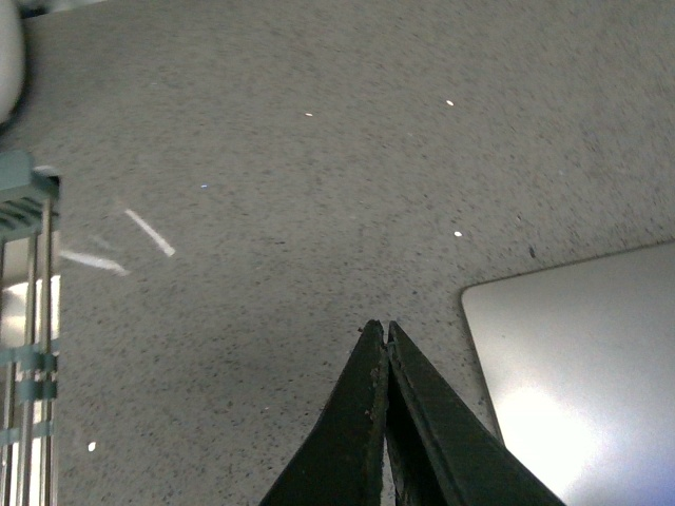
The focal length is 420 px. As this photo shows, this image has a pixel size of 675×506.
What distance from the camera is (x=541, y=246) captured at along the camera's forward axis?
29.6cm

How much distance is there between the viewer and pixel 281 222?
319mm

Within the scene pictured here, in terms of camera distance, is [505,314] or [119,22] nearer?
[505,314]

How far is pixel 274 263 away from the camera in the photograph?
310 millimetres

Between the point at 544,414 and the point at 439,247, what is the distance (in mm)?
126

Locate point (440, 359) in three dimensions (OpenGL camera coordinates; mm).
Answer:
(68, -66, -278)

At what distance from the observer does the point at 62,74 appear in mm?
390

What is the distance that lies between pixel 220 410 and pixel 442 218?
0.671 ft

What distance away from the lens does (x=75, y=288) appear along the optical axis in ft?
1.05

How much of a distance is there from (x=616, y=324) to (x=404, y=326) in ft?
0.45

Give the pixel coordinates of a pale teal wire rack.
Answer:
(31,317)

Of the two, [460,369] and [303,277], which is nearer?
[460,369]

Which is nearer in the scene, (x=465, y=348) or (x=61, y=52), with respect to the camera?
(x=465, y=348)

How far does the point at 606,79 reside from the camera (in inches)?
13.18

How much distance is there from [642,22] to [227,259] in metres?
0.39

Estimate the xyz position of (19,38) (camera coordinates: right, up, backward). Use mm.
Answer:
(-280, 195, -368)

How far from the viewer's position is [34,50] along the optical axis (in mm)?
403

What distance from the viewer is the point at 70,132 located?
1.206 feet
